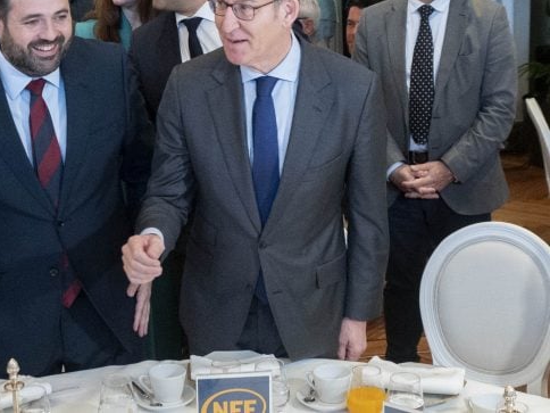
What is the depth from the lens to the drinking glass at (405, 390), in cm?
189.7
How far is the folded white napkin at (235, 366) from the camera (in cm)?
199.7
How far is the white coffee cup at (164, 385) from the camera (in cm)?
197.8
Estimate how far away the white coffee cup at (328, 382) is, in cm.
196.4
